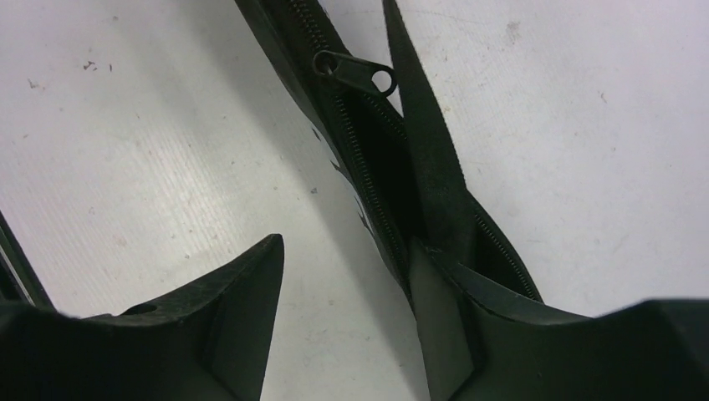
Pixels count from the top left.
The z-distance from the camera to the spot at pixel <323, 341> is 11.9 in.
The z-distance from the camera to the spot at pixel <62, 261> is 11.1 in.
The z-distance from the camera to the spot at pixel <364, 68> is 4.7 in.
